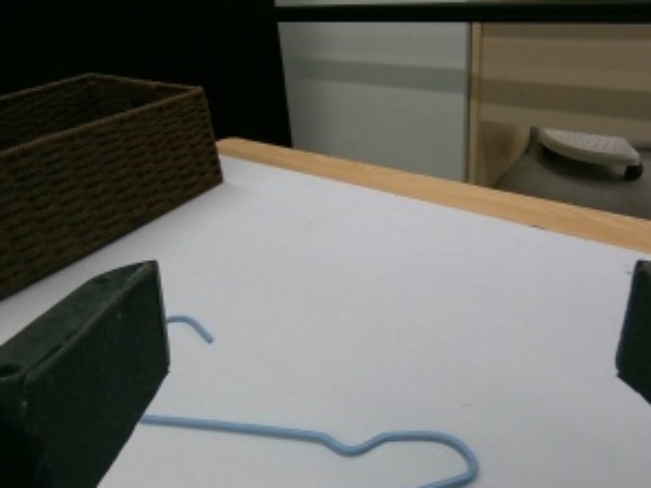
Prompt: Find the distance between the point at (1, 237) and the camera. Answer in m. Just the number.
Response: 0.43

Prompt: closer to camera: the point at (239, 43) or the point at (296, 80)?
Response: point at (239, 43)

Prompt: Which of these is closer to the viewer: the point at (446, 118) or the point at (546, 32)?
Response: point at (546, 32)

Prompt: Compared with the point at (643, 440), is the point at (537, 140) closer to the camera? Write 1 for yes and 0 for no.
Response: 0

